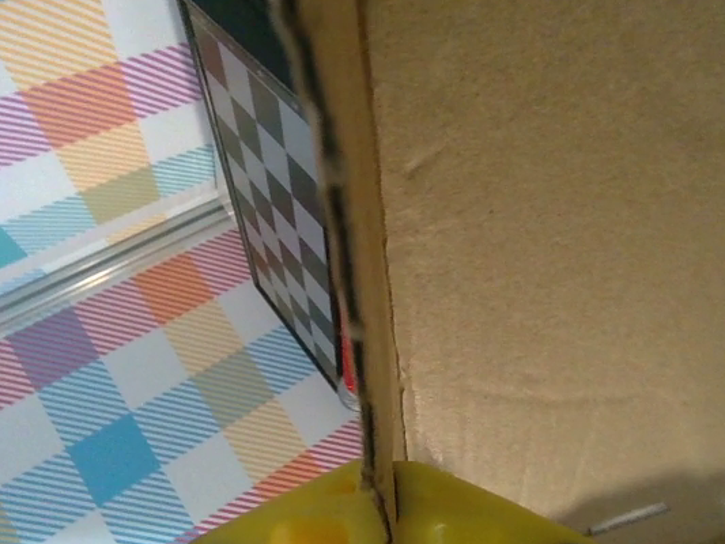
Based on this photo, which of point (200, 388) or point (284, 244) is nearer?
point (284, 244)

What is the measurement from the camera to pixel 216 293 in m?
0.81

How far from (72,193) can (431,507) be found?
66.6 centimetres

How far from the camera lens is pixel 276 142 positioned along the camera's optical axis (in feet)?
1.18

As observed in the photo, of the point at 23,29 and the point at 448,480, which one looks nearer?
the point at 448,480

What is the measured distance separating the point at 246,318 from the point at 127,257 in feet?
0.63

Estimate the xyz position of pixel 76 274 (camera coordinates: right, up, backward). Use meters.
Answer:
(-0.398, -0.003, -0.755)

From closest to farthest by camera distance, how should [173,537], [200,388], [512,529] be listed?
[512,529]
[173,537]
[200,388]

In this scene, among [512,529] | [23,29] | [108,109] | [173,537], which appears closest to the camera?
[512,529]

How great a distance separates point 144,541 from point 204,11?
0.63m

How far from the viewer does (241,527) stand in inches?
2.68

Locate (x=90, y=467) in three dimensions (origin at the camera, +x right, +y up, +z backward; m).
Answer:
(-0.354, -0.254, -0.694)

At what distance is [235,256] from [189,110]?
269mm

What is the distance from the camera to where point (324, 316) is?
1.535 ft

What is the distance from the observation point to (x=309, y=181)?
1.139 feet

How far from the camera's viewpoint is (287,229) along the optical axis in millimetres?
434

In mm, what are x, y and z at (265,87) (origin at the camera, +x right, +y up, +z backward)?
(-59, 113, -332)

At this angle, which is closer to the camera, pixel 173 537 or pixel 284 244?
pixel 284 244

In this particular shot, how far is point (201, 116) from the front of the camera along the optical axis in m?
0.64

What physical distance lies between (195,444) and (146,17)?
1.718 ft

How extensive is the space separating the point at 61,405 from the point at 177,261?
250 mm

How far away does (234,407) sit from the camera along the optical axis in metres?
0.76

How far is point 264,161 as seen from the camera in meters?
0.40
